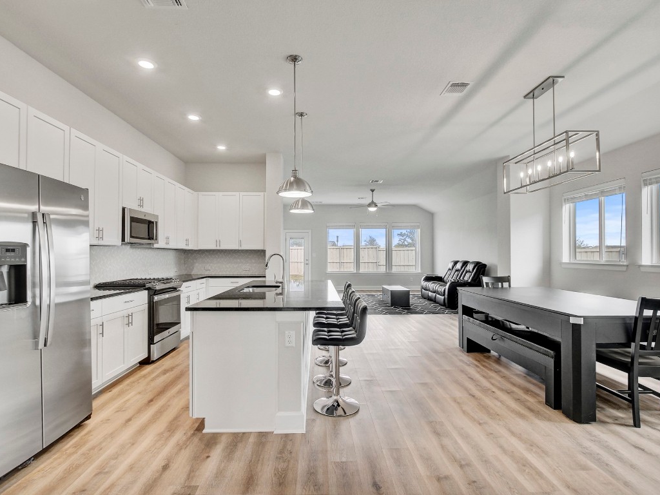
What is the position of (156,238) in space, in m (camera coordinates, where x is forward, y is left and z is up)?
(4.70, 2.29, 0.11)

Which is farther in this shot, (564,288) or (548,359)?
(564,288)

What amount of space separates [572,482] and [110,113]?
5.41m

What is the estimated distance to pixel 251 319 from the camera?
2.60 m

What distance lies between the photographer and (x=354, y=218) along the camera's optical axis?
12083 millimetres

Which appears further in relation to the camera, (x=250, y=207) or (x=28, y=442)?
(x=250, y=207)

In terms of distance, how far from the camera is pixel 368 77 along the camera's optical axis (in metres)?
3.39

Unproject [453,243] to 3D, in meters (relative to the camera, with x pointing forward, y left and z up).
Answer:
(10.26, -3.51, 0.12)

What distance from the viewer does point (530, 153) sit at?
3.65 m

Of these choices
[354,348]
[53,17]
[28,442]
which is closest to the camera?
[28,442]

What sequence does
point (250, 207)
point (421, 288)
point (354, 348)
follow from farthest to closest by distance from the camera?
point (421, 288) > point (250, 207) > point (354, 348)

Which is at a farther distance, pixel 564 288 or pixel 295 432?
pixel 564 288

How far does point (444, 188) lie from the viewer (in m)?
9.20

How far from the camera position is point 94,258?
151 inches

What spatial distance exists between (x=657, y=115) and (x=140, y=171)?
610cm

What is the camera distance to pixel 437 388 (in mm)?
3417

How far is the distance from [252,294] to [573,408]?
2740 millimetres

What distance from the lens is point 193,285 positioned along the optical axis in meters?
5.22

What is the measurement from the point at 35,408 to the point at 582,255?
7188mm

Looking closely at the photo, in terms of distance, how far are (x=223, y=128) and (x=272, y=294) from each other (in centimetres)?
267

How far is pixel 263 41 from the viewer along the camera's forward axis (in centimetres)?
281

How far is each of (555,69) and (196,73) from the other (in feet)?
10.7

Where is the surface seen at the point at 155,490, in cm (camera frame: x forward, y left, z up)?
(191, 94, -130)
